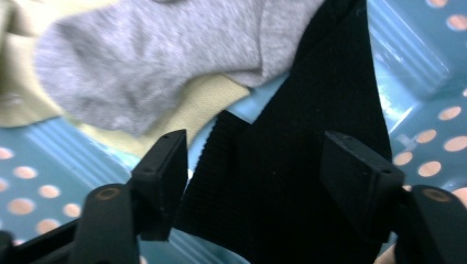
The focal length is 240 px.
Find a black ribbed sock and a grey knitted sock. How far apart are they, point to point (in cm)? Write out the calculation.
Black ribbed sock: pixel (286, 186), depth ≈ 11.4 cm
Grey knitted sock: pixel (148, 70), depth ≈ 10.7 cm
Difference in the image plane ≈ 8.3 cm
Depth difference = 11.4 - 10.7 = 0.7 cm
Distance = √(difference in the image plane² + depth difference²) = √(8.3² + 0.7²) = 8.3 cm
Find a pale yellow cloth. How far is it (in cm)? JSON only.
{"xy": [206, 101], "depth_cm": 12.6}
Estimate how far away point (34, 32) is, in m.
0.125
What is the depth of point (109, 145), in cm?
13.5
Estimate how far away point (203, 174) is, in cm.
13.4
